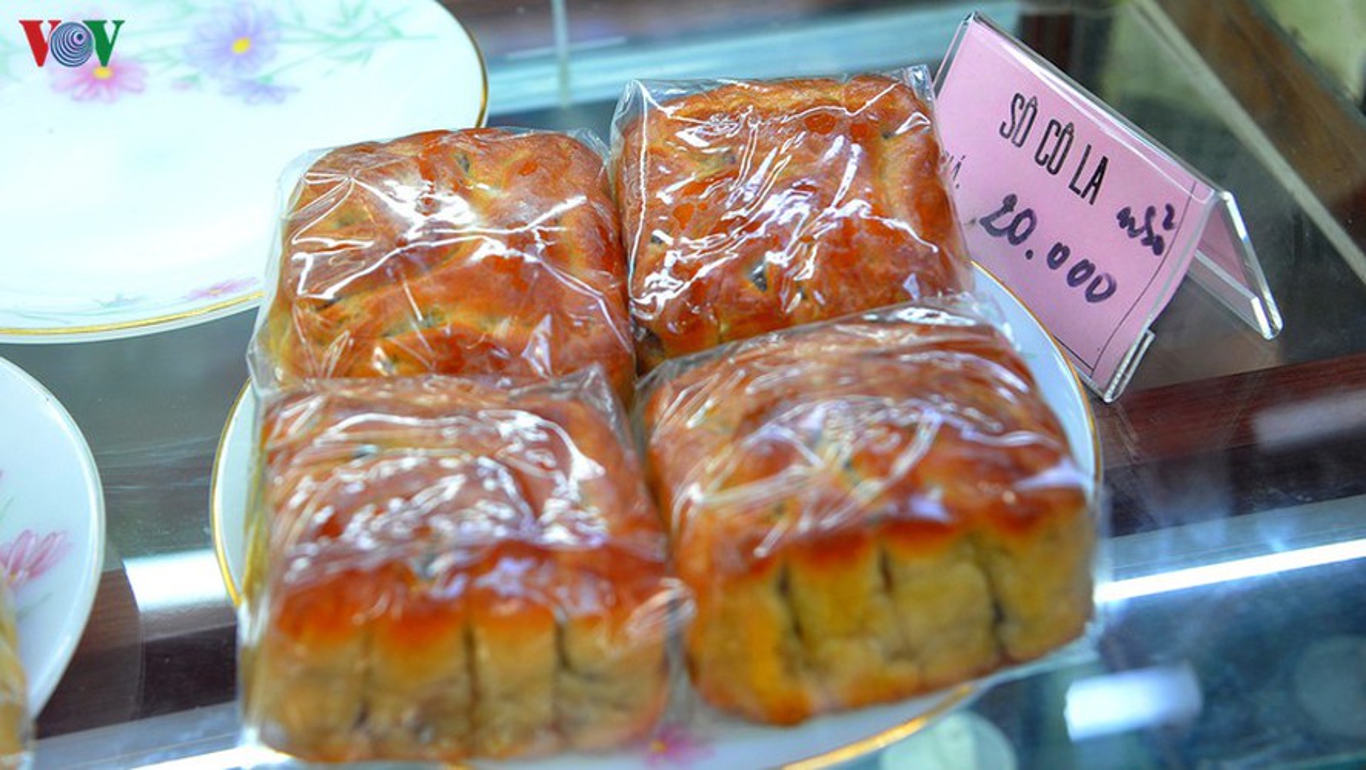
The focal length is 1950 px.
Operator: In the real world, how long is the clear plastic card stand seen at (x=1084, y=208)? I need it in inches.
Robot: Best guess, 4.0 inches.
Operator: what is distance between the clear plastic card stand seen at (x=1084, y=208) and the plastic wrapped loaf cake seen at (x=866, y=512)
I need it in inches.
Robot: Best guess: 5.2 inches.
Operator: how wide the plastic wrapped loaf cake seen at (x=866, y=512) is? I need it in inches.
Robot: Close to 3.4 inches.
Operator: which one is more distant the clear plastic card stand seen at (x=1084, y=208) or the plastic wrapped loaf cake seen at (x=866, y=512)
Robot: The clear plastic card stand is the more distant one.
